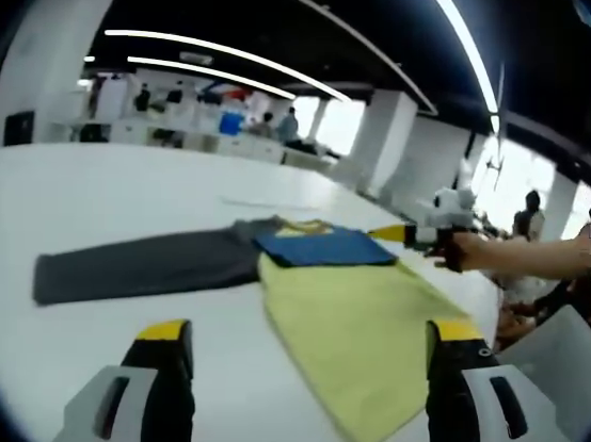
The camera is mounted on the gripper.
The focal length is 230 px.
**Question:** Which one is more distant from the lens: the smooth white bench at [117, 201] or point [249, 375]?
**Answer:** the smooth white bench at [117, 201]

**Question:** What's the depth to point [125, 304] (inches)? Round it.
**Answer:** approximately 7in

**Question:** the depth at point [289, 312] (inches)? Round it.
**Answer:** approximately 10in

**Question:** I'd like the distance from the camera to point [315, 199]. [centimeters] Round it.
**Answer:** approximately 77cm

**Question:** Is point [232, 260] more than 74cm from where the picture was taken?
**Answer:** no

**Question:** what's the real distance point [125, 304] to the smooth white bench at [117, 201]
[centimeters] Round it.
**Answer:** approximately 27cm

